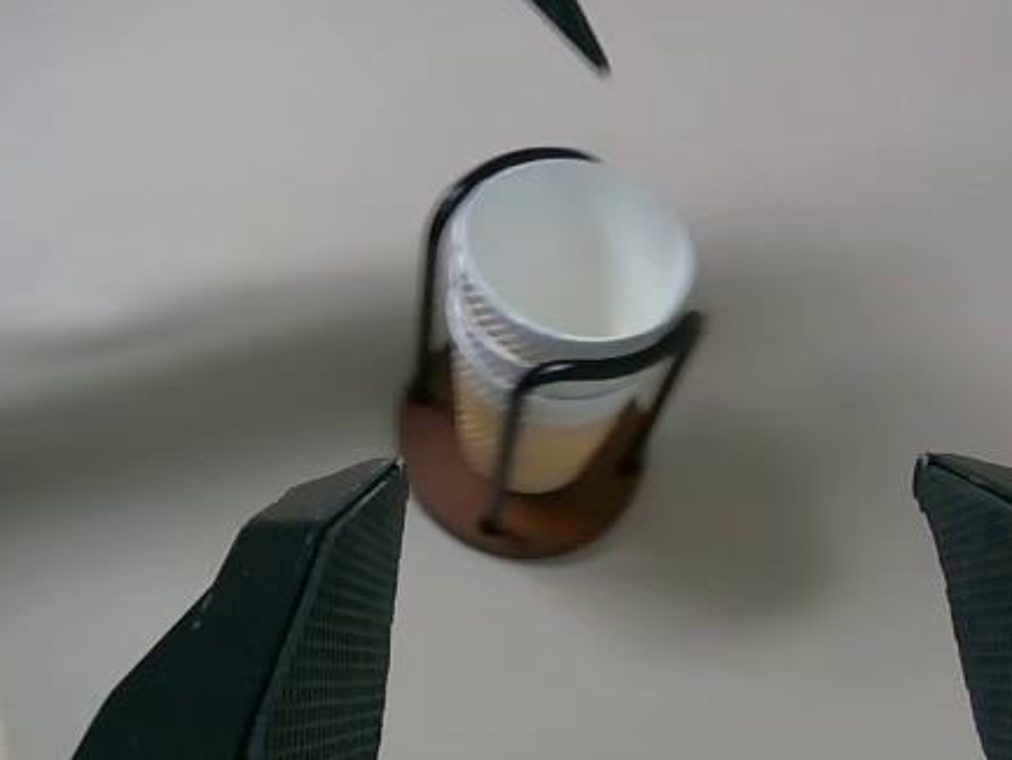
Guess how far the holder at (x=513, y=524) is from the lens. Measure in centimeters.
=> 37.5 cm
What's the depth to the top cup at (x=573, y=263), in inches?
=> 11.5 in
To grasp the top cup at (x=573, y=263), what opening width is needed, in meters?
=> 0.073 m
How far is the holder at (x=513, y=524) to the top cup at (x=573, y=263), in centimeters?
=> 12.7 cm
